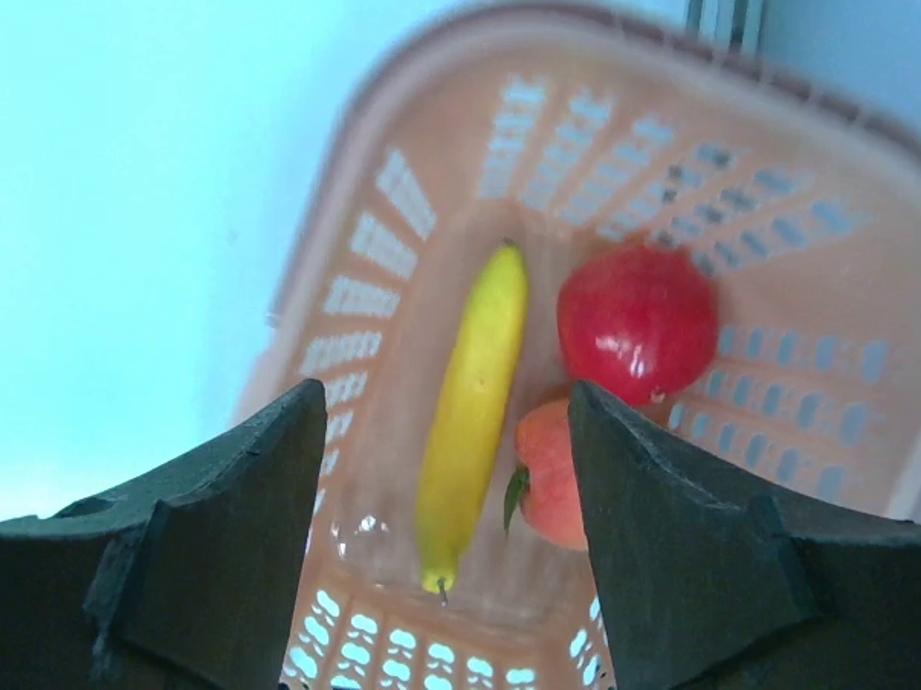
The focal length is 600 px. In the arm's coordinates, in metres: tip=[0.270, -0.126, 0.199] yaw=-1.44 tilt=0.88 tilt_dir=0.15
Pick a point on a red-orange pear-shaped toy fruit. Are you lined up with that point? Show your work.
Red-orange pear-shaped toy fruit: at (542, 487)
Going straight down, the gripper lands at: (453, 351)
Offset right in the image ≈ 0.043 m
Offset up in the image ≈ -0.062 m
Image right, in the arm's axes = (cos(yaw), sin(yaw)) = (cos(-1.44), sin(-1.44)) = (0.130, -0.991)
Image up, in the arm's axes = (-sin(yaw), cos(yaw)) = (0.991, 0.130)
Move = offset right × image right + offset up × image up = 0.043 × (0.130, -0.991) + (-0.062) × (0.991, 0.130) = (-0.056, -0.051) m
New position = tip + move = (0.270, -0.126) + (-0.056, -0.051) = (0.214, -0.177) m
Length of the move = √((-0.056)² + (-0.051)²) = 0.076 m
Lined up (within 0.02 m)? 0.076 ≥ 0.02, so no
